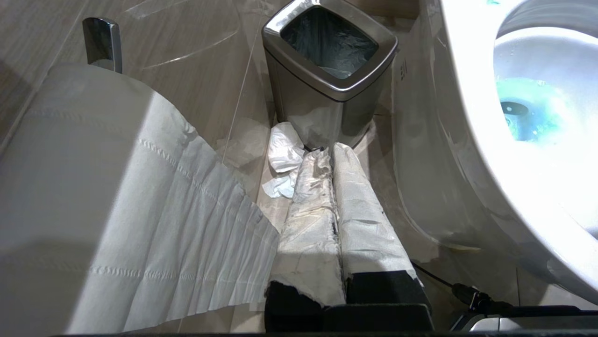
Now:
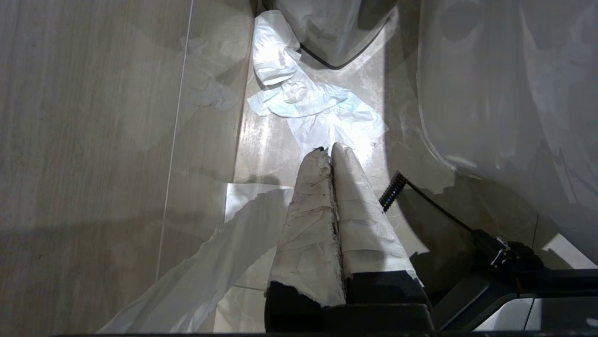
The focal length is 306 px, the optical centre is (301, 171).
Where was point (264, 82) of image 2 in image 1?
[276, 170]
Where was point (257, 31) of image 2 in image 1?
[272, 136]
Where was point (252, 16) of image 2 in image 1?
[269, 127]
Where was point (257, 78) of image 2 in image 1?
[271, 168]
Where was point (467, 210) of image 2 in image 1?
[453, 278]
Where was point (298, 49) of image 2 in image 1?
[302, 148]
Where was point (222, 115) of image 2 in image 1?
[244, 190]
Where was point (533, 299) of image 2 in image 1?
[500, 320]
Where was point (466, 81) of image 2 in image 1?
[425, 163]
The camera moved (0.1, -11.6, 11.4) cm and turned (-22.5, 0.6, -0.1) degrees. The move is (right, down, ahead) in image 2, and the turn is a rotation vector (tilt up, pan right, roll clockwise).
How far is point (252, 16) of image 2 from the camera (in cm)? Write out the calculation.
In image 1: (269, 127)
Lens distortion: small
Without the rotation = (269, 127) rotated by (22.5, -0.6, 0.1) degrees = (261, -11)
Shift in y = -11 - 16 = -27 px
Pixels from centre = -11 - 171 = -182 px
Depth = (focal length * move down - pixels from centre * move ahead) / shift = (306 * (-11.6) - (-182) * 11.4) / (-27) = (-3549.6 - (-2074.8)) / (-27) = -1474.8 / (-27) = 54.6 cm
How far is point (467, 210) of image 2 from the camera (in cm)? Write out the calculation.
In image 1: (453, 278)
Lens distortion: small
Without the rotation = (453, 278) rotated by (22.5, -0.6, 0.1) degrees = (441, 154)
Shift in y = 154 - 210 = -56 px
Pixels from centre = 154 - 171 = -17 px
Depth = (focal length * move down - pixels from centre * move ahead) / shift = (306 * (-11.6) - (-17) * 11.4) / (-56) = (-3549.6 - (-193.8)) / (-56) = -3355.8 / (-56) = 59.9 cm
